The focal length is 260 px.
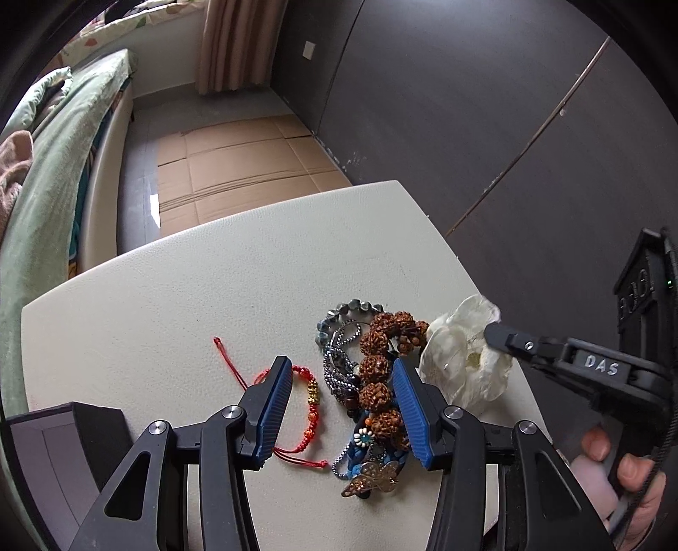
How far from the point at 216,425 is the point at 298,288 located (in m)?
0.135

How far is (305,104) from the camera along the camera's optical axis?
0.976 meters

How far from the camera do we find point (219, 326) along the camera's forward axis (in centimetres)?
16.4

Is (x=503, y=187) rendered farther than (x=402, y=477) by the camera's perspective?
Yes

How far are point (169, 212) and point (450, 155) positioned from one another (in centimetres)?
83.1

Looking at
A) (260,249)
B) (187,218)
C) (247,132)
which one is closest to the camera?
(260,249)

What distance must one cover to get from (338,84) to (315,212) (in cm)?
88.2

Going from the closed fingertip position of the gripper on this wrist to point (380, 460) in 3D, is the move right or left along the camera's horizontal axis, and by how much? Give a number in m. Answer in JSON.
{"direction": "right", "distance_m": 0.026}

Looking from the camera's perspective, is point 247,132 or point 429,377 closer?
point 429,377

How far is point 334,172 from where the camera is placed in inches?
36.57

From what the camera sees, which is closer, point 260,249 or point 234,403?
point 234,403

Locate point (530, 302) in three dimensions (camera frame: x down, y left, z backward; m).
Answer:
(0.019, -0.440, -0.489)

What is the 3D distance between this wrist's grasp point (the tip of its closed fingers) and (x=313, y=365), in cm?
4.8

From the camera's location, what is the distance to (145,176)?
2.287 feet

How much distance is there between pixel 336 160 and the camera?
949 mm

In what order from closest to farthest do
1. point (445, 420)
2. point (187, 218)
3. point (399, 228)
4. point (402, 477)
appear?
1. point (445, 420)
2. point (402, 477)
3. point (399, 228)
4. point (187, 218)

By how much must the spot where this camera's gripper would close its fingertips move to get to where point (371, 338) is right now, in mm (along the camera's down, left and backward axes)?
(-8, -19, -28)

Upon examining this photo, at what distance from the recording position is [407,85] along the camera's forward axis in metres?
0.533

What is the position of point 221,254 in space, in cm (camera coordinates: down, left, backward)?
(-3.1, 9.3, -18.7)

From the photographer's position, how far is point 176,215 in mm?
673

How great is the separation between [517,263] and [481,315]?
17.66 inches

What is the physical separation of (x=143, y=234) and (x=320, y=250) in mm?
726

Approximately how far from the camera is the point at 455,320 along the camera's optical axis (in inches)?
6.80

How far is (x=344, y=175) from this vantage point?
3.074ft

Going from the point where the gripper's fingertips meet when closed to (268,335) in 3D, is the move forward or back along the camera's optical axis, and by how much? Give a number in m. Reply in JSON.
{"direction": "forward", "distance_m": 0.042}

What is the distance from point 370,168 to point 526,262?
57.9 centimetres

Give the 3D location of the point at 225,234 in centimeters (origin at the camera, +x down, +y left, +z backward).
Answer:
(-5.0, 9.5, -19.5)
